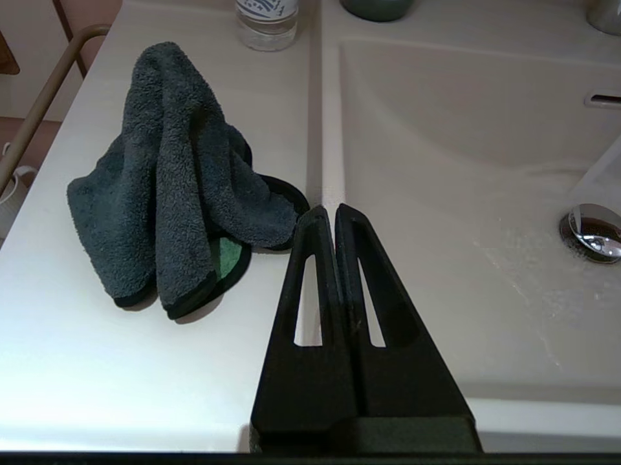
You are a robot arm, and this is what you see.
Seen from the camera, the basin @ [448, 161] lies at a depth of 446 mm.
Seen from the camera, the spot at pixel [15, 90] lies at a depth of 612 mm.
The distance from the basin @ [448, 161] to the spot at pixel [394, 121] is 70 mm.
